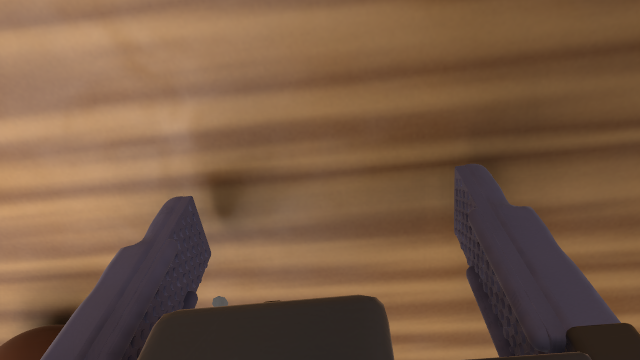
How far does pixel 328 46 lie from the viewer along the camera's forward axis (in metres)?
0.141

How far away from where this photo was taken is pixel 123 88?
0.493ft

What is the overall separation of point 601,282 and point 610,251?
17 millimetres

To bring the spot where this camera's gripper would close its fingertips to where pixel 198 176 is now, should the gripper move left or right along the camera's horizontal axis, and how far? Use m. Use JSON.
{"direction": "left", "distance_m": 0.050}

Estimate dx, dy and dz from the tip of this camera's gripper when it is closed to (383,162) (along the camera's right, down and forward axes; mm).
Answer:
(23, -19, 3)

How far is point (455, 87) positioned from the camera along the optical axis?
146mm

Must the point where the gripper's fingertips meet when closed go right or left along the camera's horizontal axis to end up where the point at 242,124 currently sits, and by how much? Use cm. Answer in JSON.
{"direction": "left", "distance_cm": 3.1}

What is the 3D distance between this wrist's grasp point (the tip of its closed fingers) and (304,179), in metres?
0.017

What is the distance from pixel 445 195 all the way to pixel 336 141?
49 mm

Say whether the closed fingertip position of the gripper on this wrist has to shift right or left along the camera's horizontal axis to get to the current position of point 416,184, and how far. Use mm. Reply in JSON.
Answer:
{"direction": "right", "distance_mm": 36}

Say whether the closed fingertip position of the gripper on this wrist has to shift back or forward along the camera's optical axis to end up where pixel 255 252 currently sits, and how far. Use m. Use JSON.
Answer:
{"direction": "forward", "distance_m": 0.025}

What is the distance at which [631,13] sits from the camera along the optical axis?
133 mm

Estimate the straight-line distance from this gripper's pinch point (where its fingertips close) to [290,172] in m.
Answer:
0.021

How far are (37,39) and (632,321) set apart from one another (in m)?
0.272

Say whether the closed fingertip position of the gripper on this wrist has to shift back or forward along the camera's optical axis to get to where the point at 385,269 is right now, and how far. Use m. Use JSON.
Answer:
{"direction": "forward", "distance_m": 0.028}

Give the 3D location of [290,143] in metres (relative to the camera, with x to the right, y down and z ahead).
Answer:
(-0.011, -0.014, 0.158)

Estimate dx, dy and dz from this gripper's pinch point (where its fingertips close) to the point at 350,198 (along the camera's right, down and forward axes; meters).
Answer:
(0.010, -0.005, 0.011)

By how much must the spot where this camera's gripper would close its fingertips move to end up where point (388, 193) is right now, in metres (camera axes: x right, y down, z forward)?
(0.025, -0.007, 0.009)

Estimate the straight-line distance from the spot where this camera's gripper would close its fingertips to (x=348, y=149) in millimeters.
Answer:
25

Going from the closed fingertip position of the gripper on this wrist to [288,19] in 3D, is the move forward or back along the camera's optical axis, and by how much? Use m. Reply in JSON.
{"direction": "back", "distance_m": 0.020}
